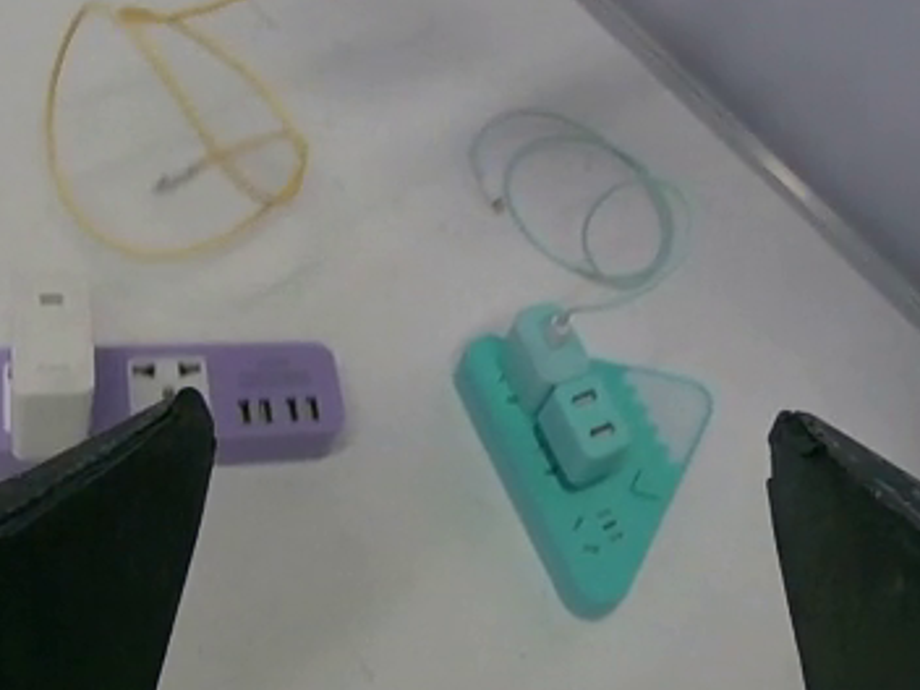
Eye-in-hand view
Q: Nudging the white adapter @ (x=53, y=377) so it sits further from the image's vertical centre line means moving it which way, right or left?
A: Left.
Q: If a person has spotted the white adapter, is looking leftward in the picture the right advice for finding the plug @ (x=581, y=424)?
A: No.
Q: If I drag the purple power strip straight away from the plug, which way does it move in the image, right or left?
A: Left.
